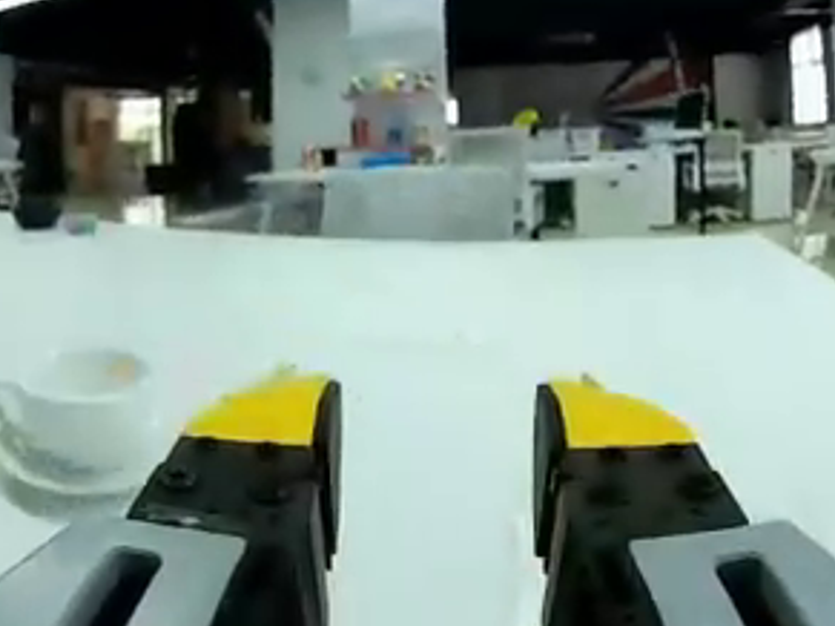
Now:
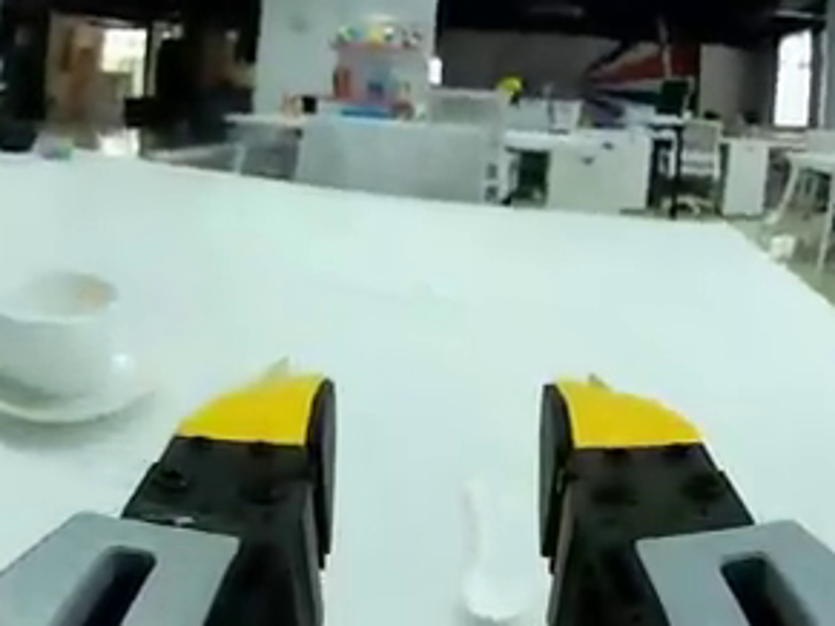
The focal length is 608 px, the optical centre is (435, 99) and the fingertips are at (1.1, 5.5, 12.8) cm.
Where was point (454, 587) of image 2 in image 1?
[503, 624]
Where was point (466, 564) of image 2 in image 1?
[512, 601]
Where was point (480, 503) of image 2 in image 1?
[522, 540]
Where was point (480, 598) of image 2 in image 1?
out of view
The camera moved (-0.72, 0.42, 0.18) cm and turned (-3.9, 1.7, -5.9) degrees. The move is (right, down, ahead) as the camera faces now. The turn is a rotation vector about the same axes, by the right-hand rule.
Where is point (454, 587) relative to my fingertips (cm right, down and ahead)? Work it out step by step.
Same point in image 1: (503, 624)
Lens distortion: too large to triangulate
Depth ≈ 20.6 cm
Right of the camera ≈ 0.9 cm
Down from the camera ≈ 21.7 cm
Offset = (right, down, depth) - fingertips = (0.9, 21.7, 20.6) - (1.1, 5.5, 12.8) = (-0.2, 16.2, 7.8) cm
If I closed now, would that point be between the fingertips? no
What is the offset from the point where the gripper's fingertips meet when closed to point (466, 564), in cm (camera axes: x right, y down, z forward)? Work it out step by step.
Same point in image 1: (512, 601)
Lens distortion: too large to triangulate
Depth ≈ 22.3 cm
Right of the camera ≈ 1.4 cm
Down from the camera ≈ 21.7 cm
Offset = (right, down, depth) - fingertips = (1.4, 21.7, 22.3) - (1.1, 5.5, 12.8) = (0.3, 16.2, 9.5) cm
If I closed now, would that point be between the fingertips? no
